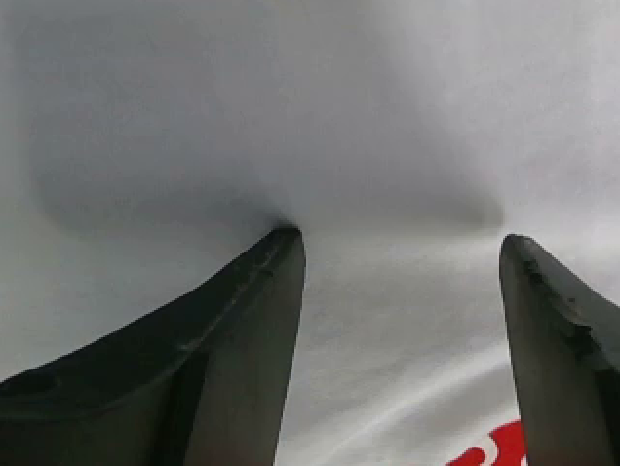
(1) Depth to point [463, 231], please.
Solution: around 162 millimetres
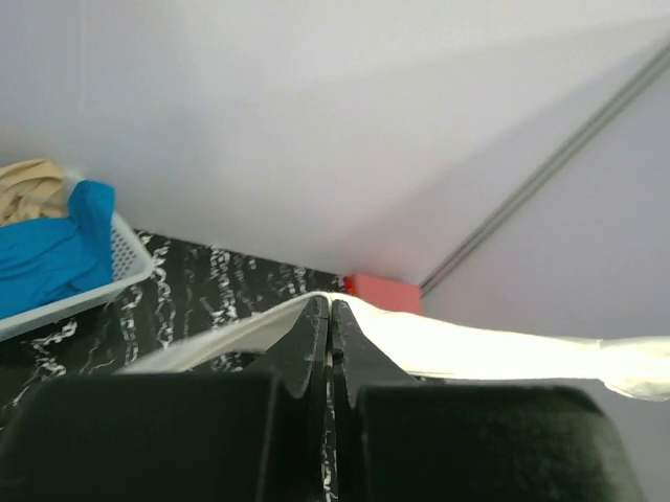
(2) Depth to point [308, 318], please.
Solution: around 117 millimetres
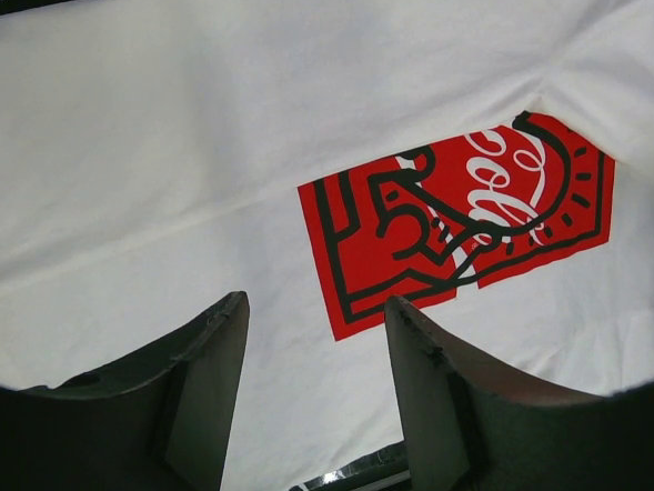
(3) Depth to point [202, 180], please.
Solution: around 255 millimetres
